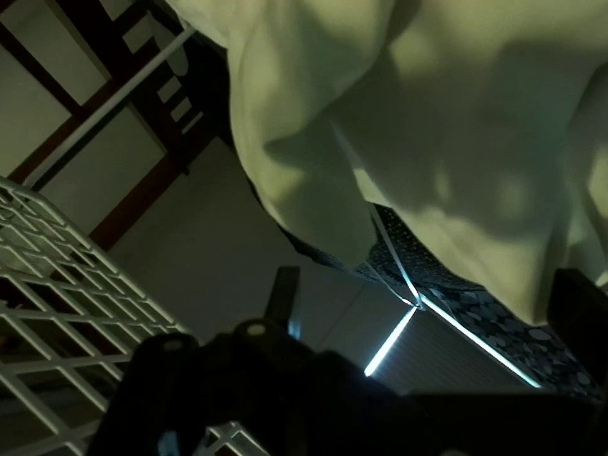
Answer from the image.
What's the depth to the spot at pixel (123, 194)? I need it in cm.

158.1 centimetres

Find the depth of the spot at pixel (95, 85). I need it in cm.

123.4 centimetres

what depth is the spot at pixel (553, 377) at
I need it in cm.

104.8 centimetres

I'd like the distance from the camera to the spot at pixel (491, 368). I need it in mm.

1329 millimetres

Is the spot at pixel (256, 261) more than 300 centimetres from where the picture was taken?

nope

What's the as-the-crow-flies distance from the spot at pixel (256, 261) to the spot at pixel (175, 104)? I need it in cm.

58.2 centimetres

